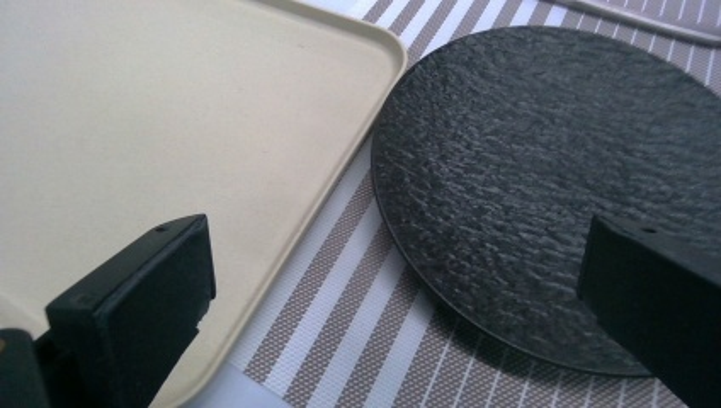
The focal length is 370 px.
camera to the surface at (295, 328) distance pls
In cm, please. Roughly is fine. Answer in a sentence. Seen from the camera, the surface at (295, 328) lies at a depth of 18 centimeters.
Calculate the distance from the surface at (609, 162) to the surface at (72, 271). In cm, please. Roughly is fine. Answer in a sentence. In the real scene, the surface at (609, 162) and the surface at (72, 271) are separated by 30 centimeters, point to point.
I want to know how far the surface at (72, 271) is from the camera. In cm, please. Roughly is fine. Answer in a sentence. The distance from the camera to the surface at (72, 271) comes out to 20 centimeters.
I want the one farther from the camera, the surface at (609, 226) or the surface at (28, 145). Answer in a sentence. Out of the surface at (609, 226) and the surface at (28, 145), the one further from the camera is the surface at (28, 145).
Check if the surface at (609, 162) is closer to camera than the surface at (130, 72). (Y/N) Y
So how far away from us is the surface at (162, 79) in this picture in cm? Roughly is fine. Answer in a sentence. The surface at (162, 79) lies at roughly 26 centimeters from the camera.
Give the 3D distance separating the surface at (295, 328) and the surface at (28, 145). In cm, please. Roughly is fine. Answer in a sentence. The 3D distance between the surface at (295, 328) and the surface at (28, 145) comes to 21 centimeters.
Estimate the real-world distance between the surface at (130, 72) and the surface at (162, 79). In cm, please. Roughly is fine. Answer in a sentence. The distance of the surface at (130, 72) from the surface at (162, 79) is about 3 centimeters.
